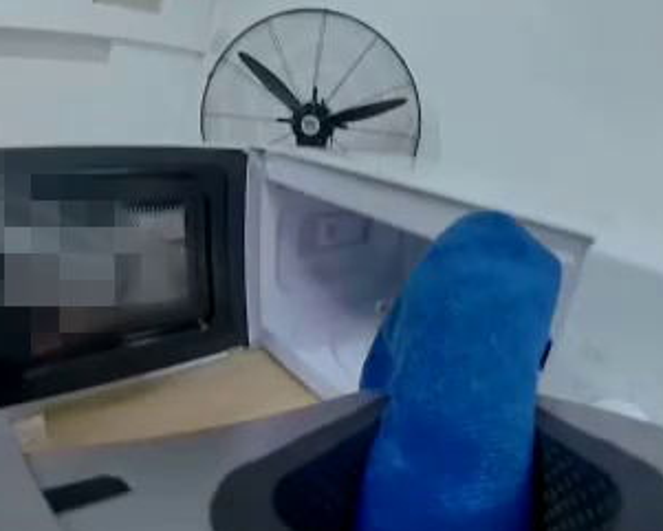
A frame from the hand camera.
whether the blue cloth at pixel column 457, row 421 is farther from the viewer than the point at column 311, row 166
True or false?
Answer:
false
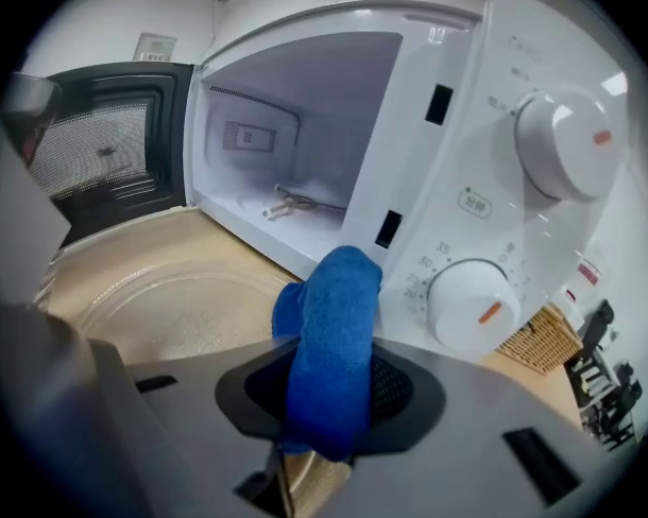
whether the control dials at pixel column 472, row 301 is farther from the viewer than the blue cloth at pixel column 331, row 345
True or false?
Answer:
false
